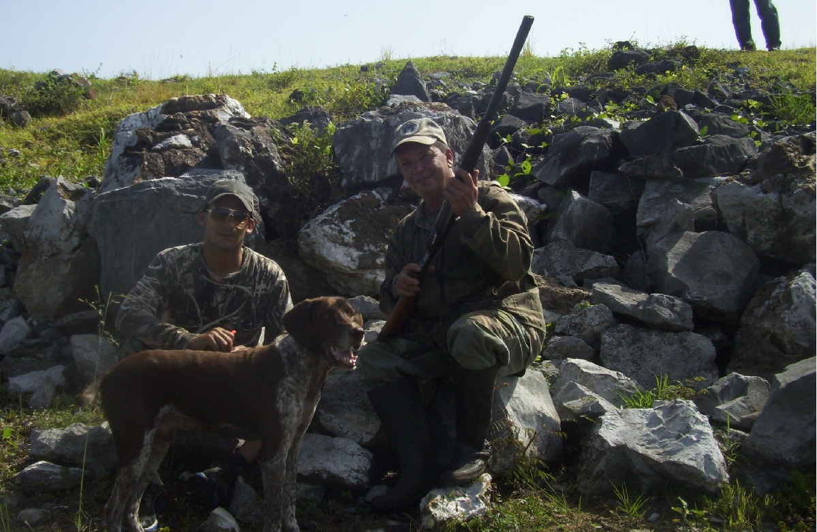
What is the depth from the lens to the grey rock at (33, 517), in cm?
392.4
